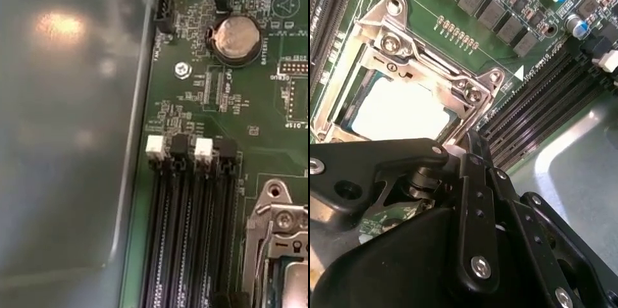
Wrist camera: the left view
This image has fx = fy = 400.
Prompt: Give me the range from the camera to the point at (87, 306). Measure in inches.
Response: approximately 6.1 inches

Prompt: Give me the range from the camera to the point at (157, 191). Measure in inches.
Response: approximately 6.9 inches

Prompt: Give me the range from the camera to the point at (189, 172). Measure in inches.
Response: approximately 6.7 inches

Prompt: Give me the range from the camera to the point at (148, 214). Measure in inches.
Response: approximately 7.0 inches

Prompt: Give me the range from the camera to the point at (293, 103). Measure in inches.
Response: approximately 6.7 inches

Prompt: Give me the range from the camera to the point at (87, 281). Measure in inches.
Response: approximately 6.0 inches

